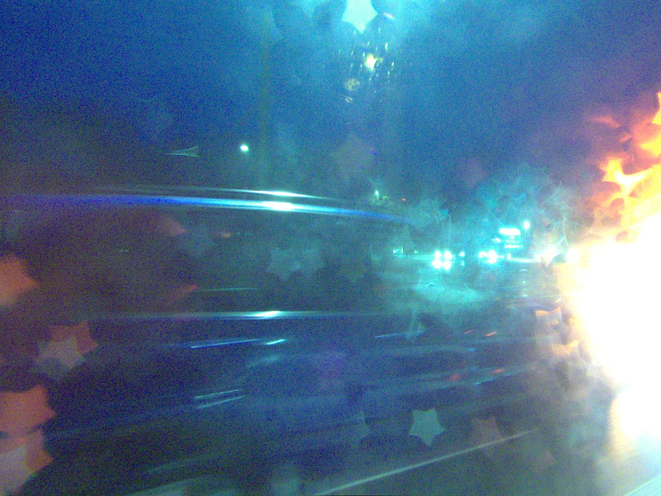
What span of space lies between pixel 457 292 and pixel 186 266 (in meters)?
1.35

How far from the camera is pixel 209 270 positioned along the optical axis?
175cm

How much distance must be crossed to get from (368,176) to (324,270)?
1227 inches

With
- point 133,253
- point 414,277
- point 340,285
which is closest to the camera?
point 133,253

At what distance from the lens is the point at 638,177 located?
27.7m

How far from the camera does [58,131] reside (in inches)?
62.0

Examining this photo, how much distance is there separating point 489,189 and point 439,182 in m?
13.0

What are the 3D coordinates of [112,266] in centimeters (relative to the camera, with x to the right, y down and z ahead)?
(-85, 7, 165)

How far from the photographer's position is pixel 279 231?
1785mm

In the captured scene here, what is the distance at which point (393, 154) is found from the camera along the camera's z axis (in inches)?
226

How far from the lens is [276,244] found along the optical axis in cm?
193

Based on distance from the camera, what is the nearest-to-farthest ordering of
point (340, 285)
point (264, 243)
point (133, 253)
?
point (133, 253) < point (264, 243) < point (340, 285)

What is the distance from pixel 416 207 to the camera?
88.6 inches

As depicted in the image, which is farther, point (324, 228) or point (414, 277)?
point (414, 277)

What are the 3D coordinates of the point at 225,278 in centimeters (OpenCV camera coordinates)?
(-44, 13, 177)

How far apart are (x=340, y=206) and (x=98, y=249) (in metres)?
1.16

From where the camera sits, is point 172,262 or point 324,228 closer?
point 172,262

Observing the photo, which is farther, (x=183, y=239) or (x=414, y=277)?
(x=414, y=277)

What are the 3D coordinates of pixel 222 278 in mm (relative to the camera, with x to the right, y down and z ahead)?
(-454, 123, 1759)

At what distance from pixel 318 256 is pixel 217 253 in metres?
0.53

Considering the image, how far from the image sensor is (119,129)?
1583mm

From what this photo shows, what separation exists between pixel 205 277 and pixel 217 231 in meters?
0.24

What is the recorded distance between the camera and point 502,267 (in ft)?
7.78
